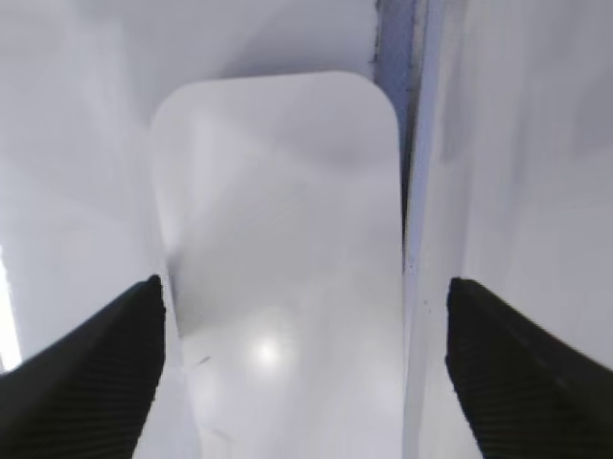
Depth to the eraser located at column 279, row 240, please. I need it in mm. That's 123 millimeters.
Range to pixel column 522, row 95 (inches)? It's 5.7 inches away.
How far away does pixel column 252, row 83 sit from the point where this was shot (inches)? 4.4 inches from the camera.
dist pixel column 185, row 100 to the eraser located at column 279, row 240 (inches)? It comes to 1.6 inches.
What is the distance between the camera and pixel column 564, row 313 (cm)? Depth: 17.2 centimeters.
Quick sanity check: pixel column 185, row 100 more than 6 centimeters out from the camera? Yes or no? Yes
